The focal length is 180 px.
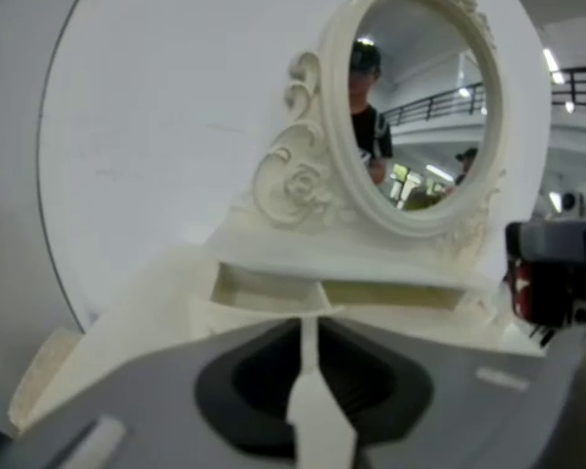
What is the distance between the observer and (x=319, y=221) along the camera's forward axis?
35.0cm

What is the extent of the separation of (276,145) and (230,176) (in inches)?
4.39

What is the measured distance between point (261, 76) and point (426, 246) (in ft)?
1.703

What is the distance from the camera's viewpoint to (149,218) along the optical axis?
1.181ft

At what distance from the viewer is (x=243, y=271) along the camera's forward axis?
24.7 cm

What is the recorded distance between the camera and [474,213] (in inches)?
14.35

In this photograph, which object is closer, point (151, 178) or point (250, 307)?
point (250, 307)

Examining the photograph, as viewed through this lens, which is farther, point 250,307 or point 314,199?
point 314,199

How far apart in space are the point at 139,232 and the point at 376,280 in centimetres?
50.8

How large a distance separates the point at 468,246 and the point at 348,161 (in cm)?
45.5

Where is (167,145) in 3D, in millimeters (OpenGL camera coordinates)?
(-252, 173, -309)

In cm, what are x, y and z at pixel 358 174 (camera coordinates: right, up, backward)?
(11.4, 10.7, -30.2)

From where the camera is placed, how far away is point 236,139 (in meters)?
0.315

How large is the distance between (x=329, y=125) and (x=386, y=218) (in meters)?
0.208

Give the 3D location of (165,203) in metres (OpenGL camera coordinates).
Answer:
(-0.273, 0.064, -0.351)

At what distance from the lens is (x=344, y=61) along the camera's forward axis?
0.750 feet

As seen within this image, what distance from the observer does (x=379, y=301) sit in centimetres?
35.5

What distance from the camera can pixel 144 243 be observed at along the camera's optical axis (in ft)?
1.249

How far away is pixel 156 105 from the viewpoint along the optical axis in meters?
0.277

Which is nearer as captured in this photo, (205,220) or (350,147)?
(350,147)

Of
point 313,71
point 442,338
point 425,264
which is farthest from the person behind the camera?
point 425,264

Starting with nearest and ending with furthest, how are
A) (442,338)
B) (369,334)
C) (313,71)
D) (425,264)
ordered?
(369,334) → (313,71) → (442,338) → (425,264)

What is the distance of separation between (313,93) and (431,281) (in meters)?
0.408
